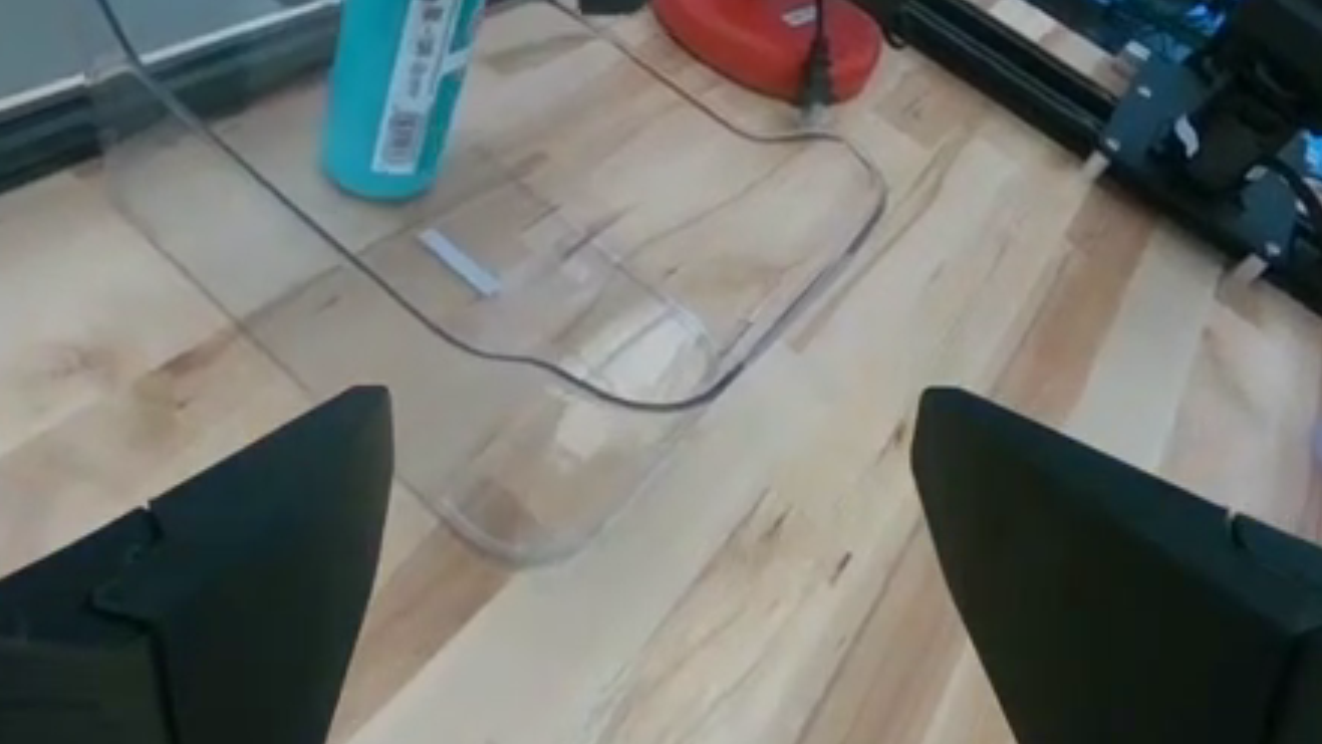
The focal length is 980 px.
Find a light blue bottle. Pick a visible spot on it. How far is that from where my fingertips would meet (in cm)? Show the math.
Where the fingertips would meet: pixel (678, 418), depth: about 11.0 cm
Light blue bottle: pixel (408, 37), depth: about 34.0 cm
Ahead = object depth - fingertip depth = 34.0 - 11.0 = 23.0 cm
Right of the fingertips: about -7.3 cm
Down from the fingertips: about -9.2 cm
Total distance = sqrt(ahead^2 + right^2 + down^2) = sqrt(23.0^2 + (-7.3)^2 + (-9.2)^2) = 25.8 cm
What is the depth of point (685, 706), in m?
0.300
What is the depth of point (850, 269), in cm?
47.9
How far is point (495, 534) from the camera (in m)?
0.321
